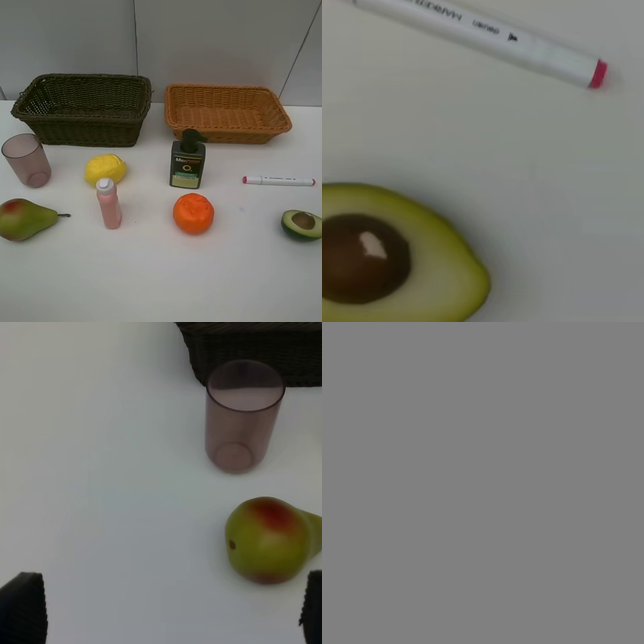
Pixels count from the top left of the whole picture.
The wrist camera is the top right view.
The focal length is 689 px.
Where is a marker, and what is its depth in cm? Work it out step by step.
Pixel: (439, 15)
Edges: (433, 33), (446, 0)
Apparent size = √((446 - 433)² + (33 - 0)²) = 35 px
Actual size ≈ 1.7 cm
Depth = focal length × actual size / apparent size = 689 × 1.7 / 35 = 33.5 cm
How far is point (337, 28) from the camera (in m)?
0.323
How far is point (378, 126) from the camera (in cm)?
31.7
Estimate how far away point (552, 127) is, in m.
0.335
